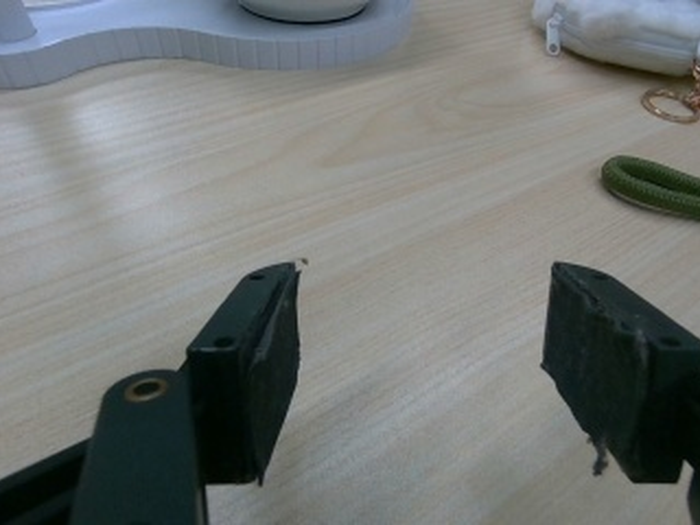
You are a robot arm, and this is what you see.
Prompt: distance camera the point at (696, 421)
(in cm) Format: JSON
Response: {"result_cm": 6.2}

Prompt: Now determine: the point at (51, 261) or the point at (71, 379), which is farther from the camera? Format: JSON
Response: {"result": "point at (51, 261)"}

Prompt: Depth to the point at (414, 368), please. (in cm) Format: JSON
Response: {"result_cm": 13.0}

